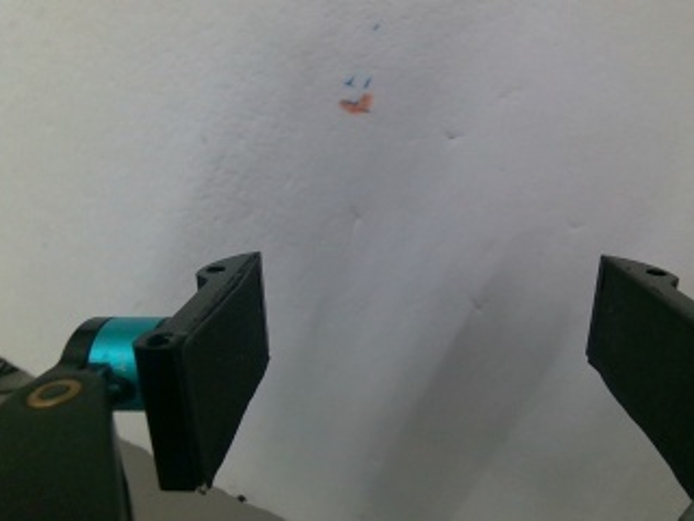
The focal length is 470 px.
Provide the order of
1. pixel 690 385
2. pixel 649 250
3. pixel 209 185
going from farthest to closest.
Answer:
pixel 209 185 > pixel 649 250 > pixel 690 385

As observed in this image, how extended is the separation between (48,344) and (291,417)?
3.43 inches

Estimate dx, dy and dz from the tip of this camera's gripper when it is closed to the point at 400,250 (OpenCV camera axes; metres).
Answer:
(-0.002, -0.010, 0.027)

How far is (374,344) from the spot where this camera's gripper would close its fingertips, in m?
0.039

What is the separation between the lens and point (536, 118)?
5.00 inches

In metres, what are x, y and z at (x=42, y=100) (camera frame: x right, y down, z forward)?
(-0.097, -0.051, 0.157)

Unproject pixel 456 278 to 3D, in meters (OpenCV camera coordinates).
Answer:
(0.033, 0.005, 0.138)

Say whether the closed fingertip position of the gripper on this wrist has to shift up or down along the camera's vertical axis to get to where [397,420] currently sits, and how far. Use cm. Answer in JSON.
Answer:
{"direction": "down", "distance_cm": 4.3}

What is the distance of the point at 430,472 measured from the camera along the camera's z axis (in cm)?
14.7

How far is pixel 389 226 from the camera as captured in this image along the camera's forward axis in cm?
13.9

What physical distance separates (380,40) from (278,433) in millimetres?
125

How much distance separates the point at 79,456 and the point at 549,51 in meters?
0.136

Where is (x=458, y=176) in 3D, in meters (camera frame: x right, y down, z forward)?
(0.032, -0.024, 0.133)

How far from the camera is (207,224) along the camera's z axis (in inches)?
5.92

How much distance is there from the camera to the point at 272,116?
5.59 inches

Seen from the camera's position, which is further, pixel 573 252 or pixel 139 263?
pixel 139 263

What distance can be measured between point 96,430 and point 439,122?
4.34 inches

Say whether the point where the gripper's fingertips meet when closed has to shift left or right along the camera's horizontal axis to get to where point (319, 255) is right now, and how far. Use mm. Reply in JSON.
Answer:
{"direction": "left", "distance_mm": 26}

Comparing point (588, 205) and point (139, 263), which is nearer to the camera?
point (588, 205)

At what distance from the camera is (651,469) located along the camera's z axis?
0.135 metres

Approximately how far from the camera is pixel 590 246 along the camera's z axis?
129mm

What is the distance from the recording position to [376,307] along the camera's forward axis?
0.143 meters

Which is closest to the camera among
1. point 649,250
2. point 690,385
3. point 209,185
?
point 690,385

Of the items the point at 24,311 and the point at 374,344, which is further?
the point at 24,311

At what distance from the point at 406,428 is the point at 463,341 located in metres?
0.033

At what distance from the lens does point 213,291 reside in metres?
0.086

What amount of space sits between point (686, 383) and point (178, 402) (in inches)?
3.08
